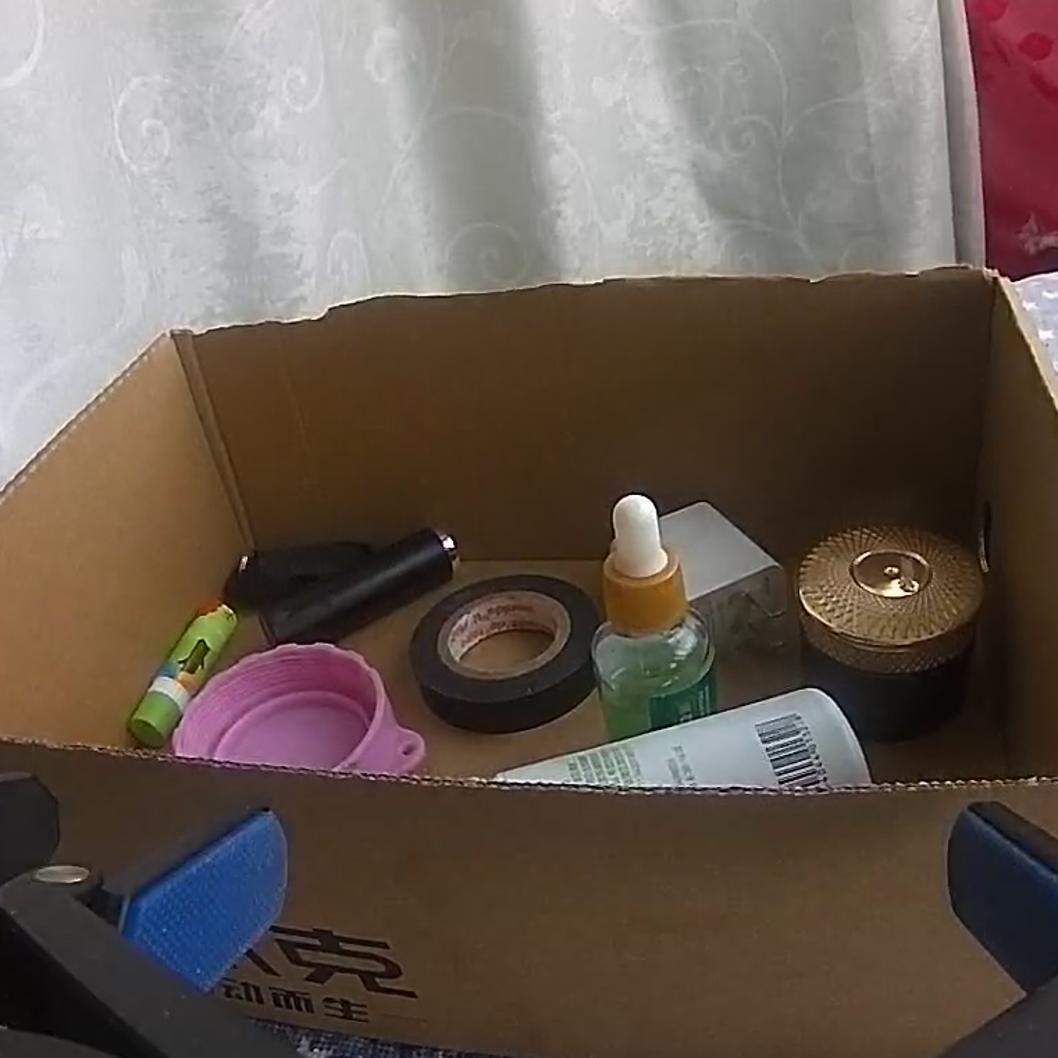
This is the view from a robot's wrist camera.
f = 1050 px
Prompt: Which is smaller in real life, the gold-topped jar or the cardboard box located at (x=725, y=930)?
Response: The gold-topped jar

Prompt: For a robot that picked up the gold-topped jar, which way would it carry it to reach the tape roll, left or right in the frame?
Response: Left

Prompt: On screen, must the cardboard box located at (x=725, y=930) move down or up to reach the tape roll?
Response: Up

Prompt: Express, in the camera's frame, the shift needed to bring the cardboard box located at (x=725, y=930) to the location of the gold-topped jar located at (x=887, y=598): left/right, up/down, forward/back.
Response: 56 mm to the right, 55 mm up, 110 mm forward

